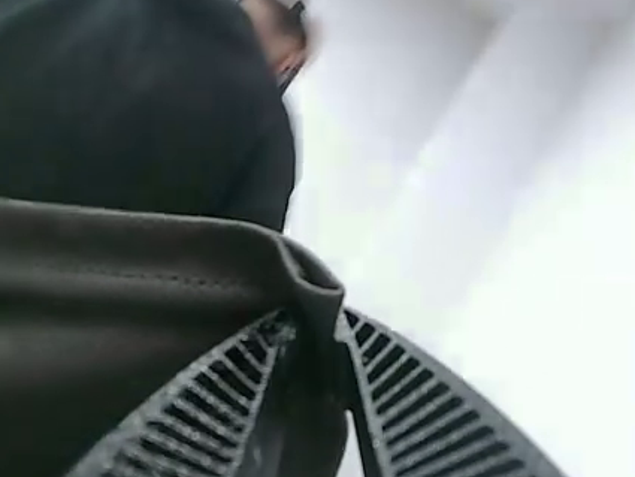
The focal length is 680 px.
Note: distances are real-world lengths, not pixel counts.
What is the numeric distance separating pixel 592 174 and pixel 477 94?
459mm

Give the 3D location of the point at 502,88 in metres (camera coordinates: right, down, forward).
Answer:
(0.474, -0.382, 1.696)

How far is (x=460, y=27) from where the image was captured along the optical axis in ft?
6.004

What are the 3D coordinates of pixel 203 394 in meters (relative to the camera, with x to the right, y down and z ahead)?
(-0.017, 0.023, 0.105)

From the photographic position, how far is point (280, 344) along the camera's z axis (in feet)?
0.397

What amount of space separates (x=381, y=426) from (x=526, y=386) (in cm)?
110.9

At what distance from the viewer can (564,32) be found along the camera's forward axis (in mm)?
1742

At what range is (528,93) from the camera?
1681 millimetres

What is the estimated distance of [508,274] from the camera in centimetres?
142.8

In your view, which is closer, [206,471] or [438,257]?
[206,471]

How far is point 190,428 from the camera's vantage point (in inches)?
3.82

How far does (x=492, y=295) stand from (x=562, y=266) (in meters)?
0.228

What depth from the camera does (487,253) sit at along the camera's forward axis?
152.6 cm

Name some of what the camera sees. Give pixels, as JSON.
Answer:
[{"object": "dark olive shirt", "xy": [41, 344]}]

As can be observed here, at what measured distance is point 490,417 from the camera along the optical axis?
0.313ft

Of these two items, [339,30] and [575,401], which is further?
[339,30]

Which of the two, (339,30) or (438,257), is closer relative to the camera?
(438,257)

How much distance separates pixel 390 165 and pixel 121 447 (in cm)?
161.7
